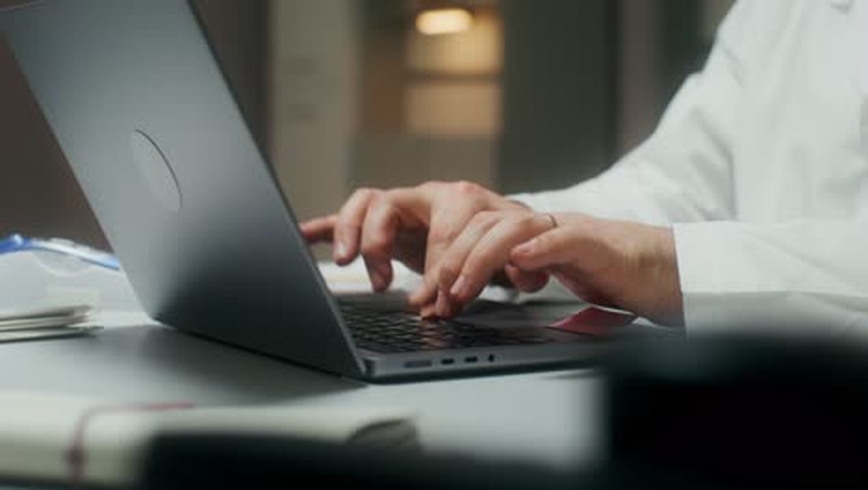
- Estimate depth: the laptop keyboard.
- 0.971 metres
